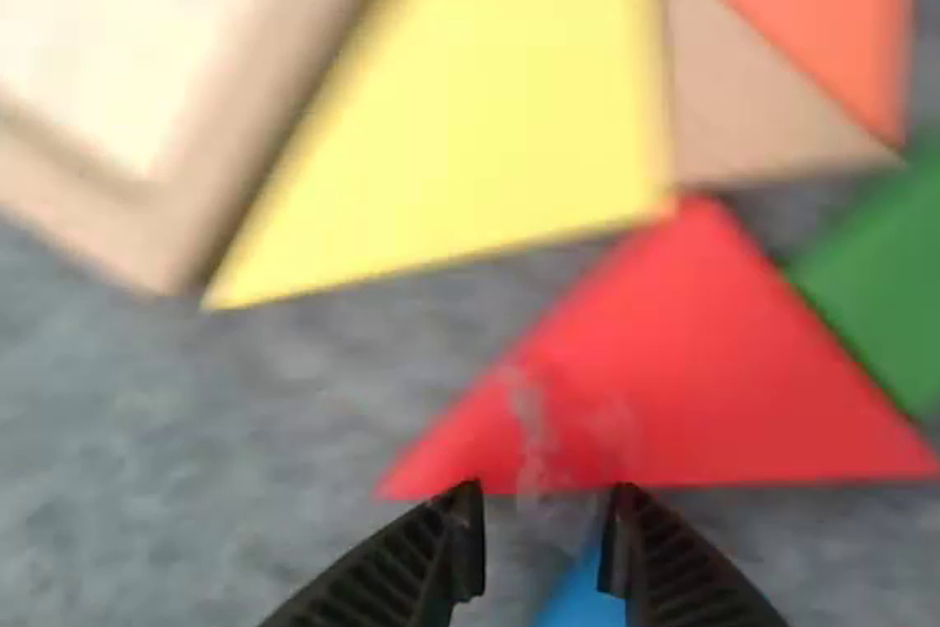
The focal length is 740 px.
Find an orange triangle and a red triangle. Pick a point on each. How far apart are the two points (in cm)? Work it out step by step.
Orange triangle: at (846, 38), depth ~ 10.4 cm
Red triangle: at (685, 367), depth ~ 11.8 cm
Difference in the image plane ~ 5.0 cm
Depth difference = 11.8 - 10.4 = 1.4 cm
Straight-line distance = sqrt(difference in the image plane**2 + depth difference**2) = sqrt(5.0**2 + 1.4**2) = 5.2 cm
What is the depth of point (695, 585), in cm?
10.0
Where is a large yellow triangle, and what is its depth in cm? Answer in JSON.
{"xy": [478, 124], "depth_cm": 10.4}
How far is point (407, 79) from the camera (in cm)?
10.2
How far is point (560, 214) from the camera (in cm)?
10.8
